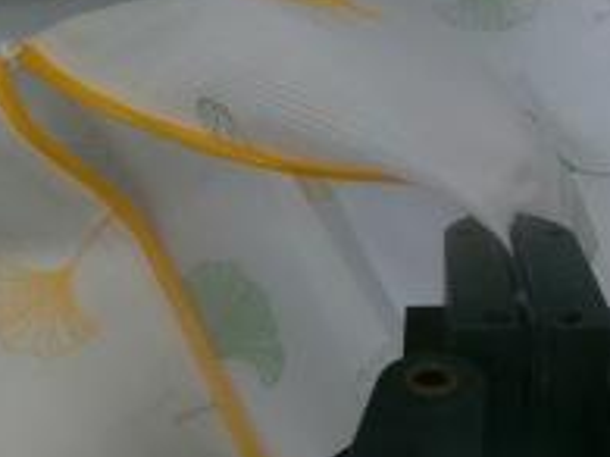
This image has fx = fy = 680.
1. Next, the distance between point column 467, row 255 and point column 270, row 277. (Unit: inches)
~6.0 inches
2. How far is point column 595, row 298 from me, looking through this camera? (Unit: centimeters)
~8.0 centimeters
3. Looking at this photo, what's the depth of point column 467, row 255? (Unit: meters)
~0.100 meters
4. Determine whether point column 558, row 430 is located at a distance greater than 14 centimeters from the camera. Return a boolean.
false
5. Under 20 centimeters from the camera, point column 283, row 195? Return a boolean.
false
